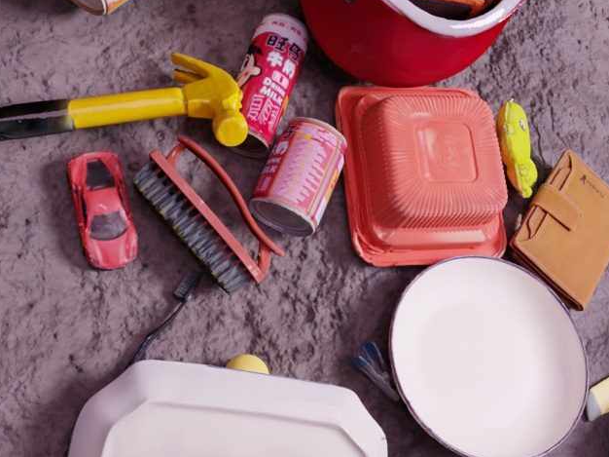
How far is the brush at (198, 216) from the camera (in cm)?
78.7
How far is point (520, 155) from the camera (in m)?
0.875
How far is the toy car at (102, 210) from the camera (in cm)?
78.0
